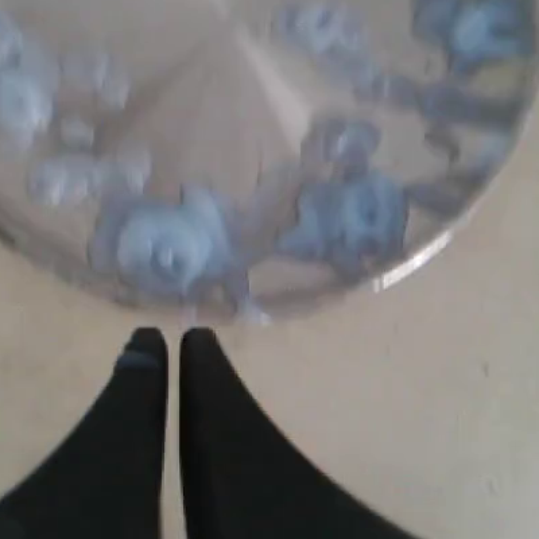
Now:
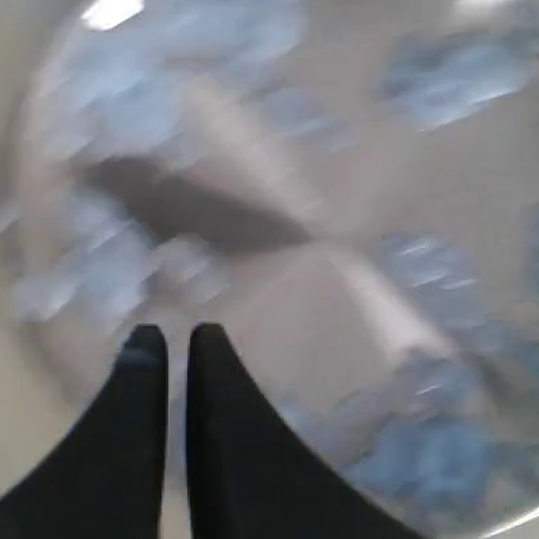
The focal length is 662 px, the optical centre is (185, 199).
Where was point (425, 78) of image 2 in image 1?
out of view
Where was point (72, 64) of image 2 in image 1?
out of view
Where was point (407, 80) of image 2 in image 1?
out of view
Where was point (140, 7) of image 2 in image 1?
out of view
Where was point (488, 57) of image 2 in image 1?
out of view
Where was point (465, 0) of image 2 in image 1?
out of view
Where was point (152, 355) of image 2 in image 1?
on the gripper
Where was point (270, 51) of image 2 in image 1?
out of view
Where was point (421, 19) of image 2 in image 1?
out of view
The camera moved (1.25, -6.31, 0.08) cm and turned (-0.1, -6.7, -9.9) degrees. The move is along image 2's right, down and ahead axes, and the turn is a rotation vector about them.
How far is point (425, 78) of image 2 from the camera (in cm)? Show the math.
In image 1: out of view, so can't triangulate
Depth by eye ~ 22.0 cm
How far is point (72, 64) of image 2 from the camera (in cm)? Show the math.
In image 1: out of view, so can't triangulate
Depth by eye ~ 21.3 cm
